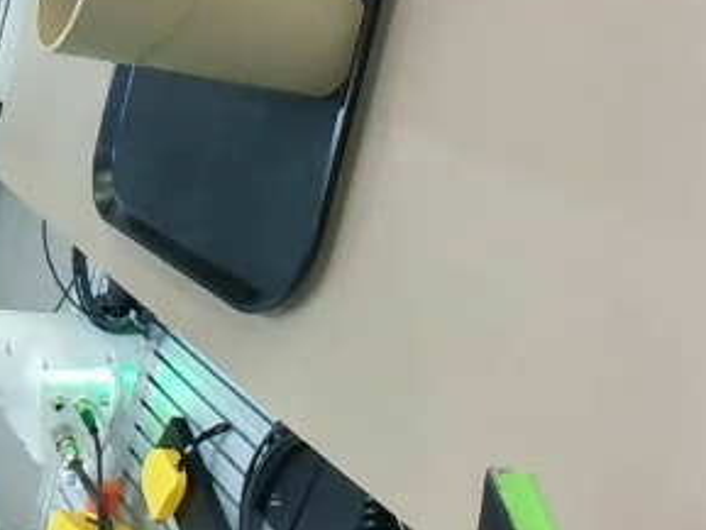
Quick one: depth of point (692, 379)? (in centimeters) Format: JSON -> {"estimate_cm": 29.7}
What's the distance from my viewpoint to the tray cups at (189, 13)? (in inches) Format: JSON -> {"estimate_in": 15.6}
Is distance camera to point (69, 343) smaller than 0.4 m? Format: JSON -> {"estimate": false}
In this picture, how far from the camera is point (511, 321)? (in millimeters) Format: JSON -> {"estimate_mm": 367}
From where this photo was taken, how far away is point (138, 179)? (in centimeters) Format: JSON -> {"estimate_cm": 67.7}
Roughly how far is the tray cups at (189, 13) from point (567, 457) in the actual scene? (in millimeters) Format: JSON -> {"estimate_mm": 257}
